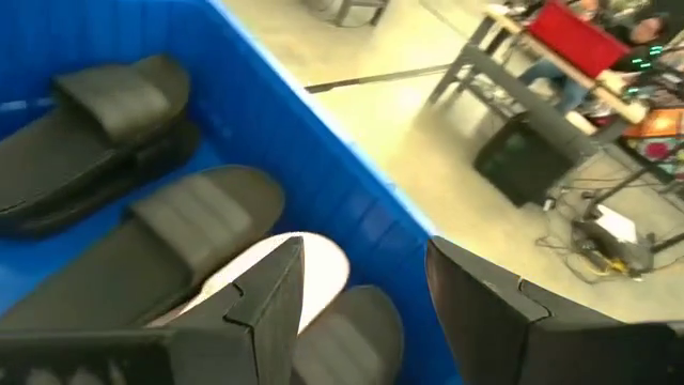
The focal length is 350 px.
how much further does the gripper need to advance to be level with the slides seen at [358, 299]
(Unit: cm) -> 19.2 centimetres
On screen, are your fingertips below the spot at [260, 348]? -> no
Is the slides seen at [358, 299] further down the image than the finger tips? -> yes
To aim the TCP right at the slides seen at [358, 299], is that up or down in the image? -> down
